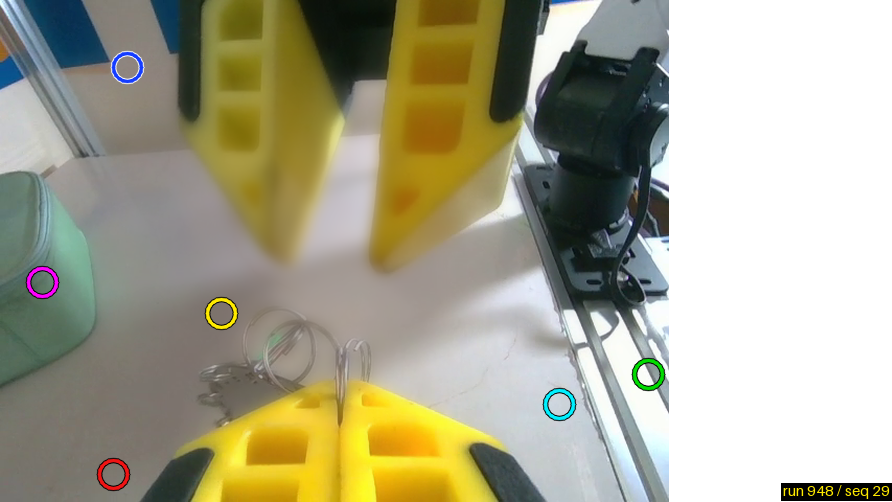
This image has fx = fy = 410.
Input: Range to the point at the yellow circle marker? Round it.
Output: Roughly 15 inches
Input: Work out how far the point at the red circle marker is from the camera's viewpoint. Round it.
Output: Roughly 11 inches
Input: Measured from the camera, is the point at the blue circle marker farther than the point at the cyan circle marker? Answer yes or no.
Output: Yes
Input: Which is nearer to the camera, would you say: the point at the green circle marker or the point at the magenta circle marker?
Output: The point at the green circle marker
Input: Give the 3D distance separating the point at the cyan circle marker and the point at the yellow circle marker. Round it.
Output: Roughly 11 inches
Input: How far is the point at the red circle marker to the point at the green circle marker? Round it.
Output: Roughly 14 inches
